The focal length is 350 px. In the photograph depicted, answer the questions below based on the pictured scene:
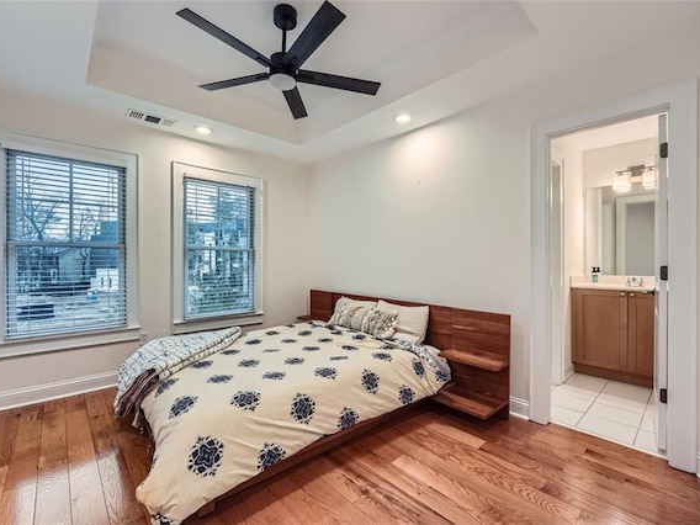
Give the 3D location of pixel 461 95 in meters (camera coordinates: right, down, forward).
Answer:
(0.88, -1.32, 2.76)

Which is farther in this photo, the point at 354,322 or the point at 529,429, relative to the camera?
the point at 354,322

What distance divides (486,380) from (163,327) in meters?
3.09

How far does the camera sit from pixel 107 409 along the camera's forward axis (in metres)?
2.72

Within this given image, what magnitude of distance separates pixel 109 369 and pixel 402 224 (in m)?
3.14

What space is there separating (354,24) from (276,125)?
5.07ft

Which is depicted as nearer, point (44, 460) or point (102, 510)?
point (102, 510)

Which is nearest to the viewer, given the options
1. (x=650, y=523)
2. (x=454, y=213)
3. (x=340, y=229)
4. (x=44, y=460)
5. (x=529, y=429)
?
(x=650, y=523)

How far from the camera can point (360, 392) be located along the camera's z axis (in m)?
2.28

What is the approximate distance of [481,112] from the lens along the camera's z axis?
9.61 feet

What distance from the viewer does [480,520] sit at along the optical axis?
162 cm

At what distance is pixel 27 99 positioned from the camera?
2.77m

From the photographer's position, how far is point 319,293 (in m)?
4.41

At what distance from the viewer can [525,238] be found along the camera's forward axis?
8.72ft

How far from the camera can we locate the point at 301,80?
89.8 inches

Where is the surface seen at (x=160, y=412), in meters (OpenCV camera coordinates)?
(-1.01, 0.80, 1.83)

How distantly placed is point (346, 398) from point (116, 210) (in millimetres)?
2783

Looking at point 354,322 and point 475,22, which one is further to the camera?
point 354,322

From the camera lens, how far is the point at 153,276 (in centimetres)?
342

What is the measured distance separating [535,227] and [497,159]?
641 mm

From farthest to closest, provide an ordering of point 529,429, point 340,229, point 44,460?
1. point 340,229
2. point 529,429
3. point 44,460

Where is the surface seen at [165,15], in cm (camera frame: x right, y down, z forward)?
(-120, -161, 223)

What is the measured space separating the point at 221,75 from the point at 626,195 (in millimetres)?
4371
